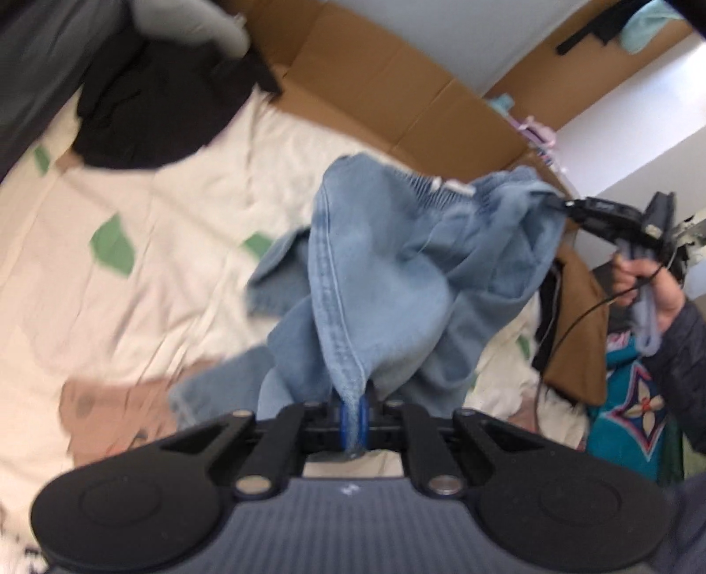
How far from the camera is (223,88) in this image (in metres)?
0.342

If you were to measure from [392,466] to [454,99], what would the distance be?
25.60 inches

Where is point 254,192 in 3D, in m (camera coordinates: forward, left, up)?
(0.409, 0.139, 0.159)

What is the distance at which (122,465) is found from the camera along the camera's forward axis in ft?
0.177

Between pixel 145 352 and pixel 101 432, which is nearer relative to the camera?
pixel 101 432

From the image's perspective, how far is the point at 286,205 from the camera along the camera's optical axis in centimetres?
43.3

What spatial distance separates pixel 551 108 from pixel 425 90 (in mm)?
493

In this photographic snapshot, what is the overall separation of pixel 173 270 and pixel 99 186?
16.2 centimetres

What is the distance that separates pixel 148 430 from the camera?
0.847ft

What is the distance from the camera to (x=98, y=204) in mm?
283

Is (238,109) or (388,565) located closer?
(388,565)

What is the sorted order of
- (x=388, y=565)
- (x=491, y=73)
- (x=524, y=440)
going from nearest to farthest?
(x=388, y=565) → (x=524, y=440) → (x=491, y=73)

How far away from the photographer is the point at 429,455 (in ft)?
0.223

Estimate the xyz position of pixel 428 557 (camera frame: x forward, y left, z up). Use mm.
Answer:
(39, -12, -40)

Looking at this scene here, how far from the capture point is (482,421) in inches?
3.28

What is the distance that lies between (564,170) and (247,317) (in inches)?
33.77

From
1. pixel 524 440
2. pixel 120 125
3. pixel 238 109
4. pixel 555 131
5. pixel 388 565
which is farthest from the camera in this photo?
pixel 555 131

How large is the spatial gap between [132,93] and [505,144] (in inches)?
26.56

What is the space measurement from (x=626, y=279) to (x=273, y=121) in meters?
0.605

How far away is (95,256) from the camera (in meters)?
0.270

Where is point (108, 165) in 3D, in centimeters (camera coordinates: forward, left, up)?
(28.8, 31.2, 17.9)

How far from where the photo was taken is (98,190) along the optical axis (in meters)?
0.285
